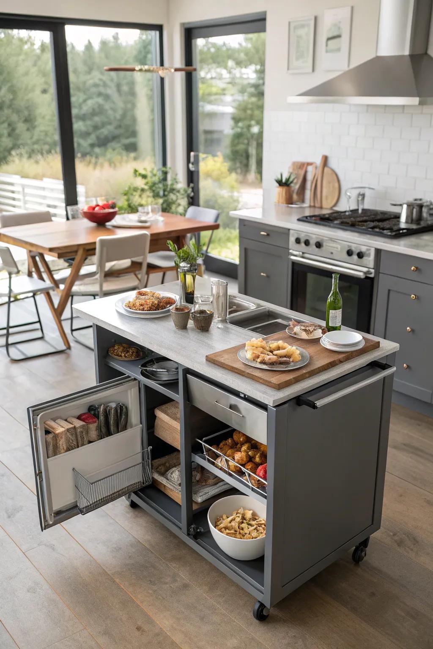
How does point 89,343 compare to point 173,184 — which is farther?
point 173,184

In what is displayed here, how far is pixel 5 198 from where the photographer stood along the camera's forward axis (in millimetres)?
6266

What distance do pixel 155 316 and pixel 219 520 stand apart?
3.06 ft

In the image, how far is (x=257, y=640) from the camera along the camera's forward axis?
2.34 m

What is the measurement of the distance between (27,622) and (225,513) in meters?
0.88

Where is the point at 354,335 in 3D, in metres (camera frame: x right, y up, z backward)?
(0.54, -0.04, -2.49)

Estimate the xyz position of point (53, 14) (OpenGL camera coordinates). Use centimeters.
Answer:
(-154, 294, -600)

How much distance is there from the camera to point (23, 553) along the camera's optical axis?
2.81 m

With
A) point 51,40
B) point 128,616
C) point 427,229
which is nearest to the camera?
point 128,616

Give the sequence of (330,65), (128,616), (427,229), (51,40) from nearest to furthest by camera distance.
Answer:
(128,616)
(427,229)
(330,65)
(51,40)

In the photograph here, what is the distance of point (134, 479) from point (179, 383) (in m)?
0.62

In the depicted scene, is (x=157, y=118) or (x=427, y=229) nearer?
(x=427, y=229)

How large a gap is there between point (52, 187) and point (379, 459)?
4.92 meters

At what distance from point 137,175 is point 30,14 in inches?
68.0

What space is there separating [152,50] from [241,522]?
577 centimetres

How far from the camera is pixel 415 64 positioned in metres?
4.21

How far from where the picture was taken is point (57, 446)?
261 centimetres

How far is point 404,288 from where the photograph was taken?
3955 millimetres

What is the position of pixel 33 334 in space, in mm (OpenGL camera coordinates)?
(-1561, -81, -5414)

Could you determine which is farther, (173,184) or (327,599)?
(173,184)

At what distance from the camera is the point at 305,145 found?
5527 mm

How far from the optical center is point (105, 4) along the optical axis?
632cm

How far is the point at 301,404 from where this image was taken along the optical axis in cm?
218
